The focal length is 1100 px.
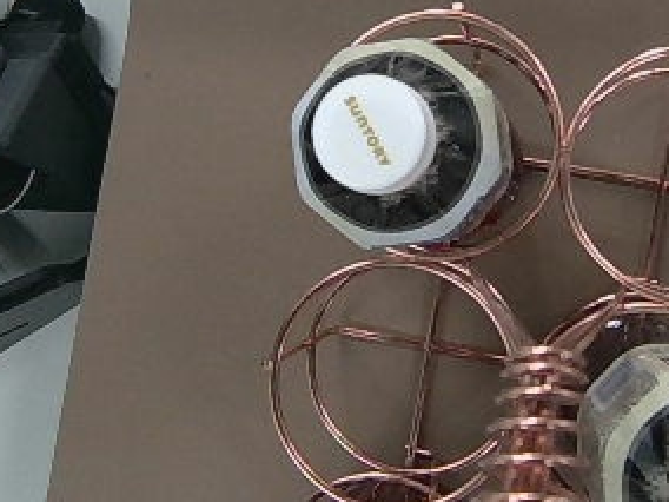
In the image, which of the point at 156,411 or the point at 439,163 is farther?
the point at 156,411

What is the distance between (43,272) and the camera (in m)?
0.51

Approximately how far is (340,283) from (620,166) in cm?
13.5

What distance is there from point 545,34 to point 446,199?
0.658 feet

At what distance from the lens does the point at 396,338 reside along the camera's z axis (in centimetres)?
49.4

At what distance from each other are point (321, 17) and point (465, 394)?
0.18 metres

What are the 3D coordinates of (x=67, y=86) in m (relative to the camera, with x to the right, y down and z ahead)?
(-0.129, -0.080, 0.532)

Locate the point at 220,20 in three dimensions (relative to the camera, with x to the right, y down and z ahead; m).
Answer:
(-0.054, -0.108, 0.508)

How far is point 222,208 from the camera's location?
511mm

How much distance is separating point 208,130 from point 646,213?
20.3cm

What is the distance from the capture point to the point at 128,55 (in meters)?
0.52

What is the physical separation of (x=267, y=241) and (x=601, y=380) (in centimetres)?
19.4

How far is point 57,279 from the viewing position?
519mm

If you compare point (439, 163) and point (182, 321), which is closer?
point (439, 163)

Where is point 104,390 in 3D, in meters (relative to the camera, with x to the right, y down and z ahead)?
(-0.106, 0.063, 0.523)

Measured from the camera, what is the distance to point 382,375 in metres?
0.50

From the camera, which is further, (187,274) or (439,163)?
(187,274)

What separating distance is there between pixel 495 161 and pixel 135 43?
0.835 feet

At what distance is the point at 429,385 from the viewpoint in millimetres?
495

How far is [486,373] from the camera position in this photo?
0.49 metres

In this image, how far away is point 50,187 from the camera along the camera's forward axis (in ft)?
1.90
